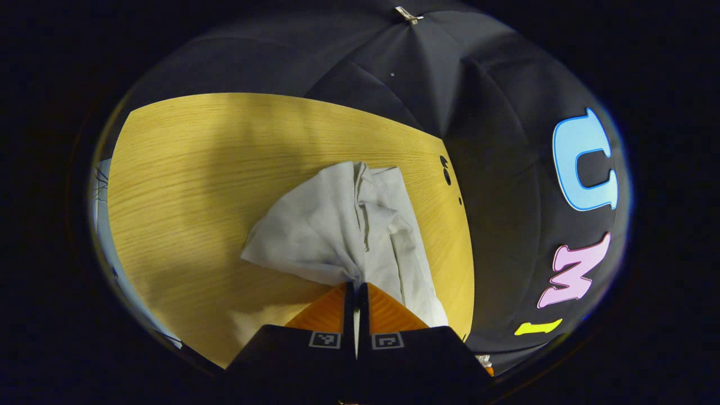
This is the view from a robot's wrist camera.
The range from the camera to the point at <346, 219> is 152 millimetres.
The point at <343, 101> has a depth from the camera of 490 millimetres.
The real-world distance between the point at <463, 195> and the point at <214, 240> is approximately 690 millimetres.
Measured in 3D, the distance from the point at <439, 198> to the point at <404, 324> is 359 millimetres.
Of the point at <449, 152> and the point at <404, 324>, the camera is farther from the point at <449, 152>.
